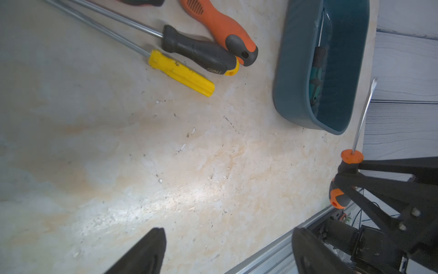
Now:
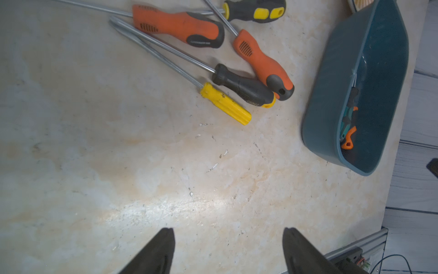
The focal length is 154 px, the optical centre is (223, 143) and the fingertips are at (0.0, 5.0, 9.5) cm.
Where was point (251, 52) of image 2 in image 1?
[202, 9]
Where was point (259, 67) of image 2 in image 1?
[215, 27]
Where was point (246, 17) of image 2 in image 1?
out of view
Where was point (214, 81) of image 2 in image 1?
[164, 48]
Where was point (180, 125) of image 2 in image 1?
[131, 104]
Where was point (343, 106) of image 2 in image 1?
[309, 64]
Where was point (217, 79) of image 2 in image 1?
[166, 44]
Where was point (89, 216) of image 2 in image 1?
[32, 226]
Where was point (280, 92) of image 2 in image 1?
[244, 56]
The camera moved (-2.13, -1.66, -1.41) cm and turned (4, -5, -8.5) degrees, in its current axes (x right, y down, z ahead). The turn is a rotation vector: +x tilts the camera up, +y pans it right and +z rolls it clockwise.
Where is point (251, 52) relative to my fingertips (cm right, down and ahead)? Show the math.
In image 1: (202, 9)
Lens distortion: small
With the camera's turn undone = (202, 9) rotated by (-4, 5, 8.5) degrees = (234, 27)
Parallax in y = 27 − 52 = -25 px
Pixels from centre = 27 − 143 = -116 px
Depth = (focal length × move down − pixels from centre × move ahead) ÷ parallax = (154 × (-1.66) − (-116) × (-1.41)) ÷ (-25) = (-255.64 − 163.56) ÷ (-25) = -419.2 ÷ (-25) = 16.8 cm
Right of the camera ≈ 3.1 cm
Down from the camera ≈ -9.4 cm
From the fingertips = (right, down, depth) − fingertips = (3.1, -9.4, 16.8) − (0.0, 5.0, 9.5) = (3.1, -14.4, 7.3) cm
Is that point where the fingertips would close? no
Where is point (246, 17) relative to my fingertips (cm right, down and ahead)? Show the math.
In image 1: out of view, so can't triangulate
Estimated depth ≈ 17.8 cm
Right of the camera ≈ 2.7 cm
Down from the camera ≈ -13.8 cm
From the fingertips = (right, down, depth) − fingertips = (2.7, -13.8, 17.8) − (0.0, 5.0, 9.5) = (2.7, -18.8, 8.3) cm
Is that point where the fingertips would close? no
